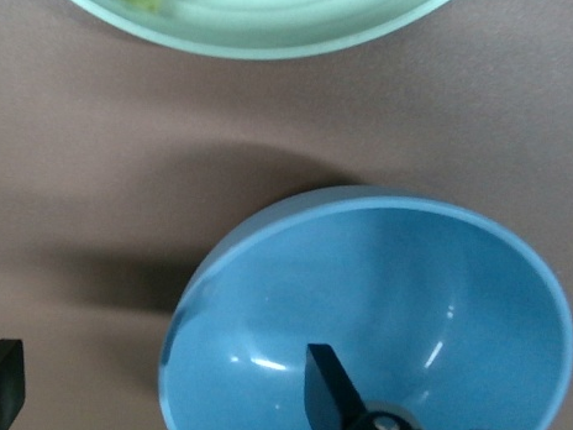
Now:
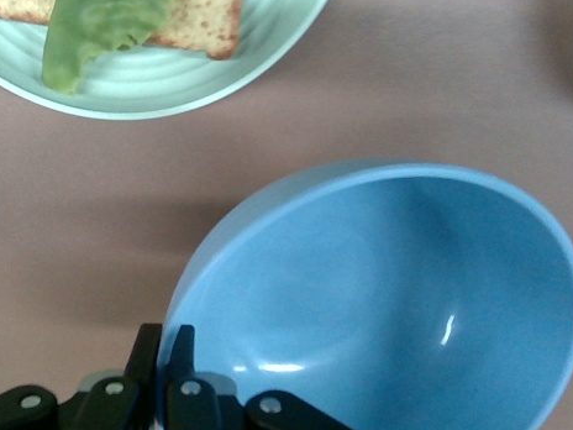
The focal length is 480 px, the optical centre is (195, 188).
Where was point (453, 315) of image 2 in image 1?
out of view
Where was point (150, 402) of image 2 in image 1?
on the gripper
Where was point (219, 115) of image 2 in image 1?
[339, 75]
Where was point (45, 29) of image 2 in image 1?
out of view
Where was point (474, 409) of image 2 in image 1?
out of view
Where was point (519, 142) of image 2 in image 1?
out of view
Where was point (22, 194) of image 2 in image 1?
[53, 157]
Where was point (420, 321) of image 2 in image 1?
out of view
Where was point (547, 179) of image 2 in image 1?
out of view
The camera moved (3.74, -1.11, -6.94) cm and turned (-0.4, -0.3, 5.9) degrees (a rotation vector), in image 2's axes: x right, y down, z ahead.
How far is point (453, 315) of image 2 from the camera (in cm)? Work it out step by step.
In image 1: out of view, so can't triangulate
Depth by eye ≈ 17.7 cm
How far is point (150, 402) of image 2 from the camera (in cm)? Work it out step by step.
In image 1: it moves with the camera, so can't triangulate
Depth by eye ≈ 13.2 cm
